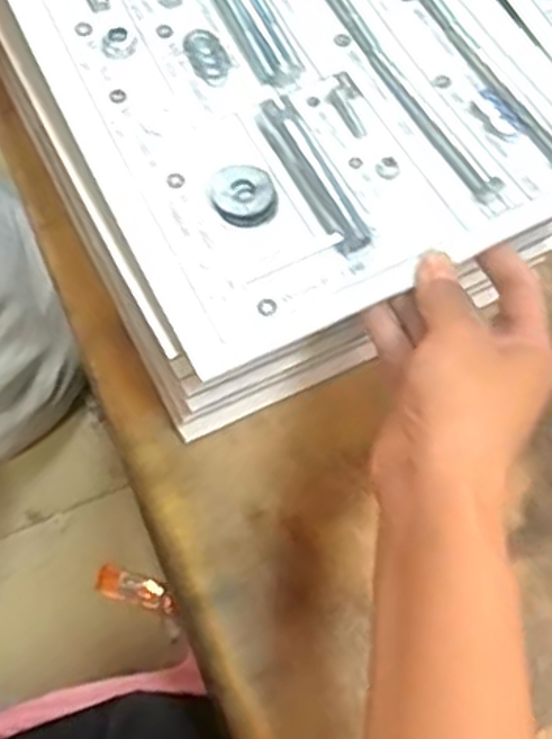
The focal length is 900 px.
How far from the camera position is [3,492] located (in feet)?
3.94

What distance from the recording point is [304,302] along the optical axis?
0.40m

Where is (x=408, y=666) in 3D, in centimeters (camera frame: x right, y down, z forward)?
(4.5, 10.0, 32.1)

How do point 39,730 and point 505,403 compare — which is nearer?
point 505,403

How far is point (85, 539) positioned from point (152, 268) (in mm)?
832

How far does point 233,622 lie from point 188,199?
0.21 m

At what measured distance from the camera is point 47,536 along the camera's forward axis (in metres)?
1.18

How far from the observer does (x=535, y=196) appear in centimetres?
42.5

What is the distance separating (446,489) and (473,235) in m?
0.14

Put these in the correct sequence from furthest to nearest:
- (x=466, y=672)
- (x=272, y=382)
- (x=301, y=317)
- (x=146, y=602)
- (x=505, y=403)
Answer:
(x=146, y=602) > (x=272, y=382) > (x=301, y=317) > (x=505, y=403) > (x=466, y=672)

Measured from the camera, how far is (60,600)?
1144mm

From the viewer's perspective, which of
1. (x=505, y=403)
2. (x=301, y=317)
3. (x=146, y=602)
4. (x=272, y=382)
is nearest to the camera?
(x=505, y=403)

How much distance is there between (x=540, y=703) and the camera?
18.53 inches

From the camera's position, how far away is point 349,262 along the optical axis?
0.41 metres

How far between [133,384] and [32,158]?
15.9cm

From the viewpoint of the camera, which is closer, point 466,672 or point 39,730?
point 466,672

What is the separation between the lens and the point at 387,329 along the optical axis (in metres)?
0.41

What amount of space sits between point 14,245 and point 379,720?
88.5 centimetres

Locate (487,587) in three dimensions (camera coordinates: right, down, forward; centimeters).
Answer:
(7.2, 7.4, 32.2)

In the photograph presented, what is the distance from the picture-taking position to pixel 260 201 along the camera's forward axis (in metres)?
0.42

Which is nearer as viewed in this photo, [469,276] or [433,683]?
[433,683]

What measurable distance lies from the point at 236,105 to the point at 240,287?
0.350 feet

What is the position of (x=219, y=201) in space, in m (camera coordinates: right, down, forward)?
(-0.027, -0.080, 0.421)
